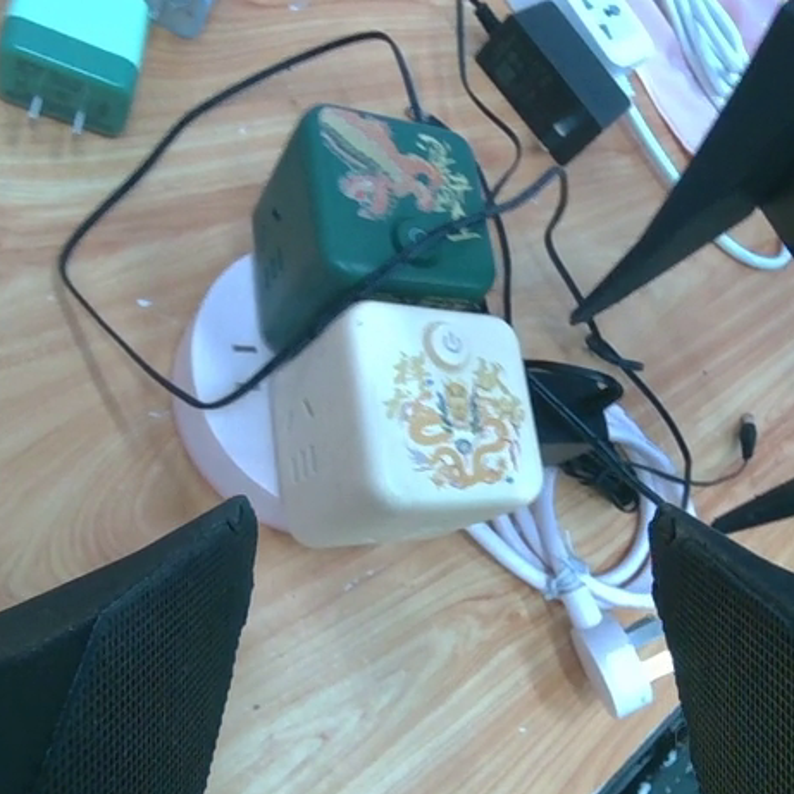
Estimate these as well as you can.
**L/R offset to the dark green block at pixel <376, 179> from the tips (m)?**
0.022 m to the left

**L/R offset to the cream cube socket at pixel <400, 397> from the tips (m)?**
0.013 m to the left

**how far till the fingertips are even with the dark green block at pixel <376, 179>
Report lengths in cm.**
10.1 cm

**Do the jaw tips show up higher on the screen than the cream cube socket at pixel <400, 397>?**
no

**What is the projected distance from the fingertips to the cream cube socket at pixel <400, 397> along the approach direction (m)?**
0.043 m

